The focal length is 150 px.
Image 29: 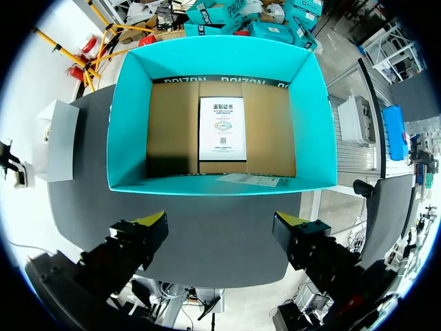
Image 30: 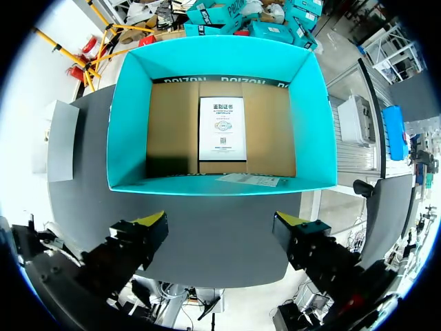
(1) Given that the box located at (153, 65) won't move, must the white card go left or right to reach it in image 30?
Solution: Left.
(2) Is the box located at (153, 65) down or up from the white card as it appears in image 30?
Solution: Up.
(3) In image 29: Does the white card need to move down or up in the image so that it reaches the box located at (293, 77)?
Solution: Up.
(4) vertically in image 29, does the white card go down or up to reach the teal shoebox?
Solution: Up.
